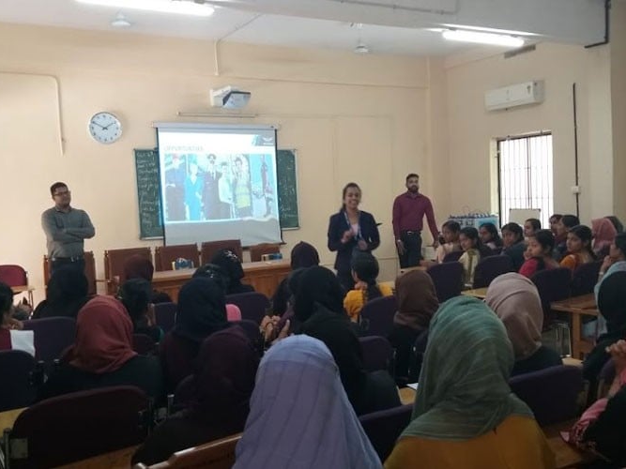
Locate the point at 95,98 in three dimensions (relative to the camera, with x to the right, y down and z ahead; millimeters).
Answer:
(-2569, -1611, 7471)

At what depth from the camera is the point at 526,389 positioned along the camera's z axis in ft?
7.10

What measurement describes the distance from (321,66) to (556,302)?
17.8 feet

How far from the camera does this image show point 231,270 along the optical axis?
465cm

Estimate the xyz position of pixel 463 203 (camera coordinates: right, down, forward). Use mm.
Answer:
(2296, -481, 9715)

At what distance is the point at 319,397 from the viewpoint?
1.49 m

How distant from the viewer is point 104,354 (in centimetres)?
260

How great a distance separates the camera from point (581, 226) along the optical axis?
552cm

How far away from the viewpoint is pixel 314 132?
898 cm

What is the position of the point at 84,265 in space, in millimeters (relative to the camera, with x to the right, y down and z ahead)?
(-2439, 336, 6773)

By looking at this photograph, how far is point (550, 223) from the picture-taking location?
743 centimetres

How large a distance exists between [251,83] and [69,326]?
18.2 ft

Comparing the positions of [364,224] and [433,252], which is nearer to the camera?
[364,224]

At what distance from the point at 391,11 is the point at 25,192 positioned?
4.47 m

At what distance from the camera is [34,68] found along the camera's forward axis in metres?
7.12

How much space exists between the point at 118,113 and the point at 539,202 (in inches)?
222

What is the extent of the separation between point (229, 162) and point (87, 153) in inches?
69.9

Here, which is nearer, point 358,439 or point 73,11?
point 358,439

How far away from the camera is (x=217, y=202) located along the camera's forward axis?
8.26 meters

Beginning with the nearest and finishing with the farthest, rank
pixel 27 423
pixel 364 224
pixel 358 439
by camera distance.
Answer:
pixel 358 439, pixel 27 423, pixel 364 224

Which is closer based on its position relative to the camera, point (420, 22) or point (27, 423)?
point (27, 423)

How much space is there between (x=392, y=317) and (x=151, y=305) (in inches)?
57.4

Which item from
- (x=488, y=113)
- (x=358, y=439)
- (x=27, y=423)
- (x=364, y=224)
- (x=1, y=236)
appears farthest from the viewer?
(x=488, y=113)
